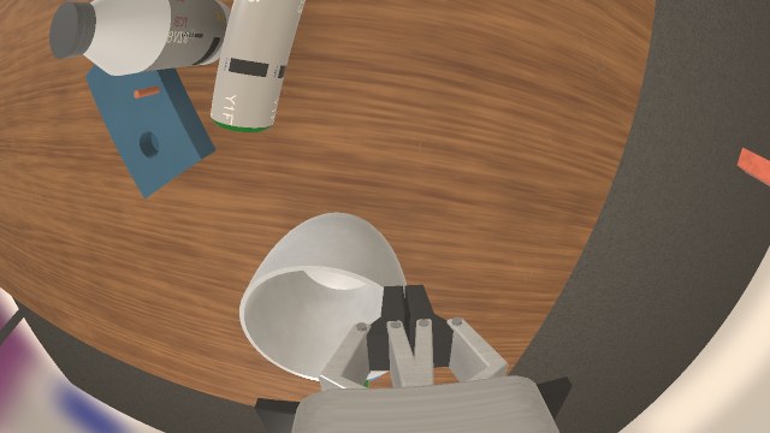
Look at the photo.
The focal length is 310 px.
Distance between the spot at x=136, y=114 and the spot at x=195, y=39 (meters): 0.113
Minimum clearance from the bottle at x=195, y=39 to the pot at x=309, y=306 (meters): 0.157
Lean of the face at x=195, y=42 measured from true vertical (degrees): 0
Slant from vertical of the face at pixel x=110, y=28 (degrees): 30
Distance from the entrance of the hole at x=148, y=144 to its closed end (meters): 0.019
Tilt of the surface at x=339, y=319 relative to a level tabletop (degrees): 77
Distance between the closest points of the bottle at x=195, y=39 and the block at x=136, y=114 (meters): 0.014
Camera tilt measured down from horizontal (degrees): 62
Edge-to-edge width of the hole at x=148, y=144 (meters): 0.027
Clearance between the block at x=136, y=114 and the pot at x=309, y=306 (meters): 0.101
